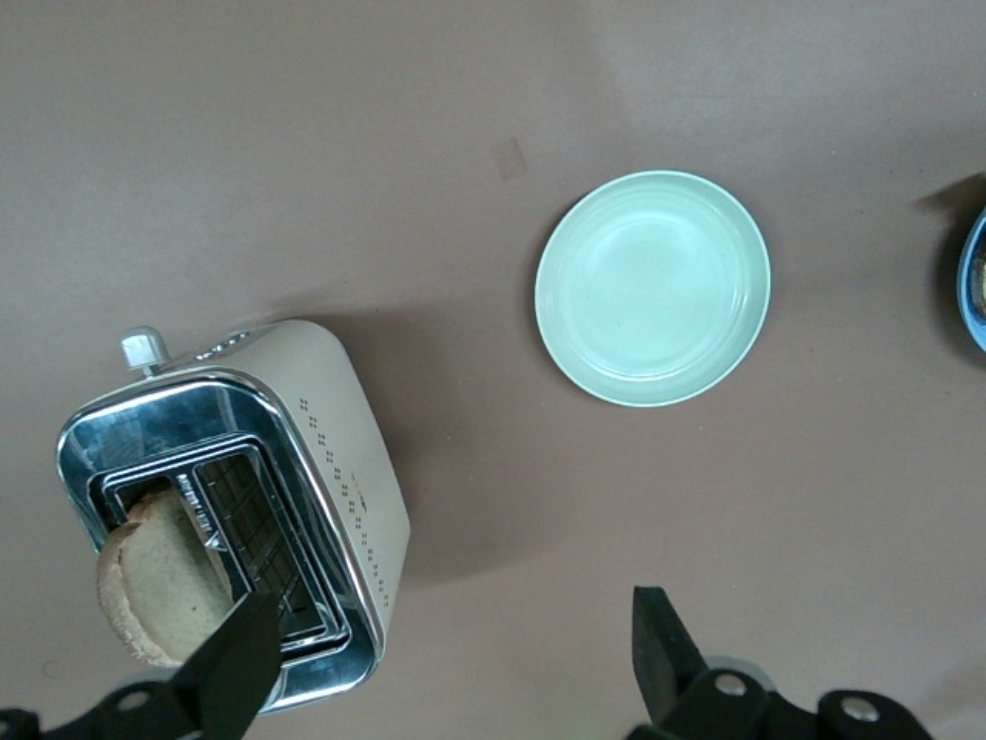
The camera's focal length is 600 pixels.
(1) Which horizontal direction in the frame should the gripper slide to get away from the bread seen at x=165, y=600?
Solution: Right.
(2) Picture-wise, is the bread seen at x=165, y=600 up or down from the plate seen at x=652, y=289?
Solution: Down.
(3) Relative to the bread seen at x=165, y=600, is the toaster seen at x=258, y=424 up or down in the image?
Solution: Up.
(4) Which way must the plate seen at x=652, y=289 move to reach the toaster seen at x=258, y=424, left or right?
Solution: Left.
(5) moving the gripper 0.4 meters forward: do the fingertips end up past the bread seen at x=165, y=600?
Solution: Yes.
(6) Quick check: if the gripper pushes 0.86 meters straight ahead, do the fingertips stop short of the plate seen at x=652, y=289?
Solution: No.
